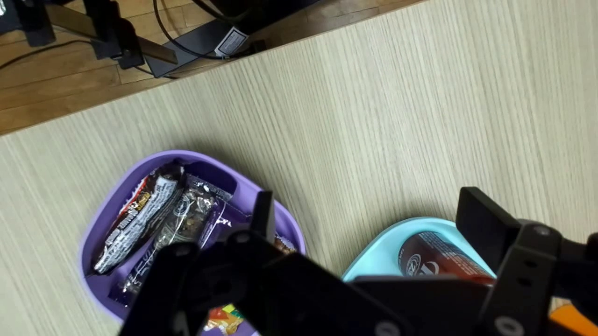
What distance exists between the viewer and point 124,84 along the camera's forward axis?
1013 mm

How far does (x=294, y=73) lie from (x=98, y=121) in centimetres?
18.5

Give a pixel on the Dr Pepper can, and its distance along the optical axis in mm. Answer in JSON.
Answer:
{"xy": [441, 259], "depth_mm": 276}

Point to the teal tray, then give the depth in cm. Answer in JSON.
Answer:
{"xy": [382, 252], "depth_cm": 34.1}

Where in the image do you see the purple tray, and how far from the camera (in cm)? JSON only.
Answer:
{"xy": [187, 157], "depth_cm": 30.1}

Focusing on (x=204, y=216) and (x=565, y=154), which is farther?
(x=565, y=154)

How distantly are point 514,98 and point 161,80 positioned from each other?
945 millimetres

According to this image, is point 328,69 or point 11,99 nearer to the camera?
point 328,69

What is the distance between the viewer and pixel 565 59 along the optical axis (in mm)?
310

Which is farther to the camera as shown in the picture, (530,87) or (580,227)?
(580,227)

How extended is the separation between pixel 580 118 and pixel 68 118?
475 millimetres

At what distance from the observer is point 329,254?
345 mm

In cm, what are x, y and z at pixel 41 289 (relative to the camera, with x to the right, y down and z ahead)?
(-26.4, 12.7, 34.5)

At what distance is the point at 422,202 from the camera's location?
0.34 metres

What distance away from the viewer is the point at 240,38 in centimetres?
90.8

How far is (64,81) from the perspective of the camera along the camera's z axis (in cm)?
101.3

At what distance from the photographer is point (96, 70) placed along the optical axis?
1006mm

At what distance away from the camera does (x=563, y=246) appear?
0.362 feet

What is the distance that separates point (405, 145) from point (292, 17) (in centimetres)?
80.6

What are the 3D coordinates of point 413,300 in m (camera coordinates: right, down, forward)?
(0.028, 0.034, 0.086)
